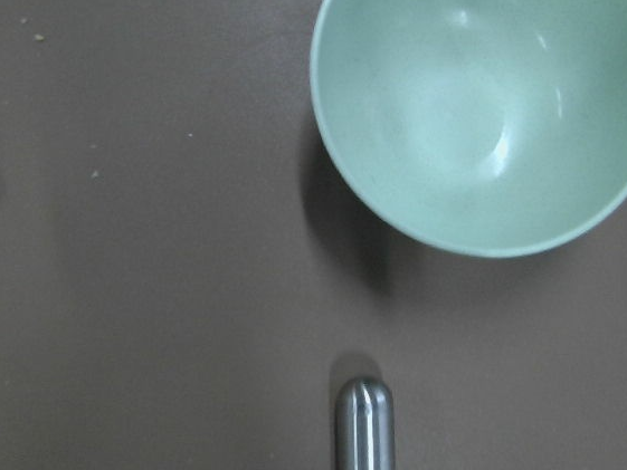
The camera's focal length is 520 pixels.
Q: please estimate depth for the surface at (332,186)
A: About 24.2 cm.
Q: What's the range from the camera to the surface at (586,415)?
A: About 24.2 cm.
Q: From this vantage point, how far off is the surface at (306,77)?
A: About 24.4 cm.
